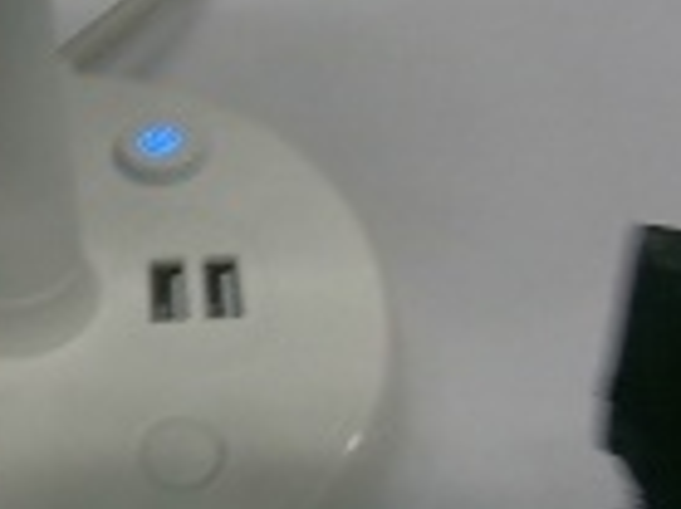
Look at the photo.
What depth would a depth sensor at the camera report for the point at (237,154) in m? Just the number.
0.195

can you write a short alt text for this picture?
a blurry close-up of a white rounded base with two usb ports and a glowing blue button on a pale surface.

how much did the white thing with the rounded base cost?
i can't tell what it cost from a photo.

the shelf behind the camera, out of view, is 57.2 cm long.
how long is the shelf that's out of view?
the shelf is 57.2 cm long.

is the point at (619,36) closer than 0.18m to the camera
No.

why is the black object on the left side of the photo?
it's actually on the right side of the photo, not the left.

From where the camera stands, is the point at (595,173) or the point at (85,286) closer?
point at (85,286)

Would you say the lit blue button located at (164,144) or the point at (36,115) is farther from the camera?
lit blue button located at (164,144)

